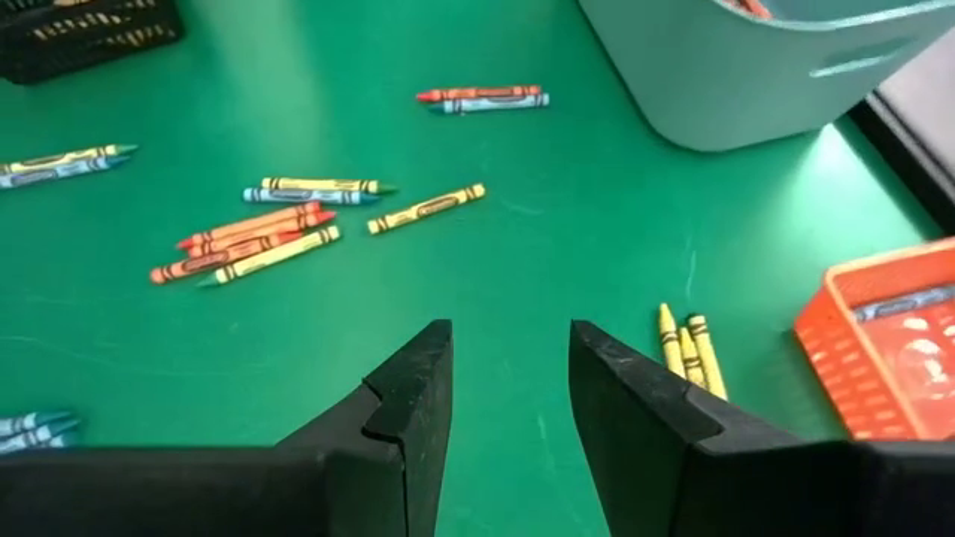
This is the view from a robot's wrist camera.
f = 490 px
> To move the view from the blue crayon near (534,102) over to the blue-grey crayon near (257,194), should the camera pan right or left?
Left
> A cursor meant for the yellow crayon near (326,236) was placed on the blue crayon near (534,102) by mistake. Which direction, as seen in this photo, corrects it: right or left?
Left
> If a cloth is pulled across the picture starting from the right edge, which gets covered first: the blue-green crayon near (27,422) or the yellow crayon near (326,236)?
The yellow crayon
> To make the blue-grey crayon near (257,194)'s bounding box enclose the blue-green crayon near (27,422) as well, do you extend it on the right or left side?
Left
